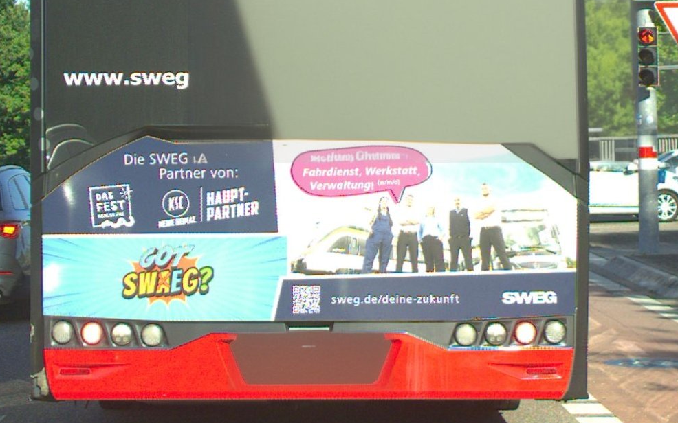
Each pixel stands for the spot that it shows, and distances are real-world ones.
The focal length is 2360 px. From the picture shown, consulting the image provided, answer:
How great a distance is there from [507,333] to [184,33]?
6.43 feet

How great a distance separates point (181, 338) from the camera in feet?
34.7

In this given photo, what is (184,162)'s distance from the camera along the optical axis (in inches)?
415

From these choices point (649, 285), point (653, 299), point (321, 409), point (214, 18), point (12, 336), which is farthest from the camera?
point (649, 285)

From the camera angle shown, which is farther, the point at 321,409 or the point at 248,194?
the point at 321,409

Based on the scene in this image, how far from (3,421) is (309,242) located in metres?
3.55

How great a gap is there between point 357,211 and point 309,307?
0.47m

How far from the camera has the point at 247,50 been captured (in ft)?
34.5

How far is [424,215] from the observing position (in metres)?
10.6

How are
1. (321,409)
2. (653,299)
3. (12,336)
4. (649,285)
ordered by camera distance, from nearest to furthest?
(321,409)
(12,336)
(653,299)
(649,285)

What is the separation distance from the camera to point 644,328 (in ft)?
66.2

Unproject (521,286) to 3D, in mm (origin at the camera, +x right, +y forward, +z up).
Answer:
(821, 10582, -336)

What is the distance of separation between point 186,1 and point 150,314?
55.1 inches

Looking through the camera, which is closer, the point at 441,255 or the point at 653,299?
the point at 441,255

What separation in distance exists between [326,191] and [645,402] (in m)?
4.19

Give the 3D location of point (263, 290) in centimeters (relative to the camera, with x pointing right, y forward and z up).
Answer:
(-34, 1052, -35)

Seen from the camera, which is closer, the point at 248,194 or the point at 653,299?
the point at 248,194

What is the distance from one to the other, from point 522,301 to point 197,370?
58.6 inches

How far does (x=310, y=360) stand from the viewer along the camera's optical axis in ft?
35.3

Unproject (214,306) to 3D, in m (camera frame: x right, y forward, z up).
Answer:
(-0.56, 10.54, -0.42)

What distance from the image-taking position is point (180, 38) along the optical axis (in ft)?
34.6

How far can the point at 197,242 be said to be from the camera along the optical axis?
1056cm

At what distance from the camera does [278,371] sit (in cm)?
1068
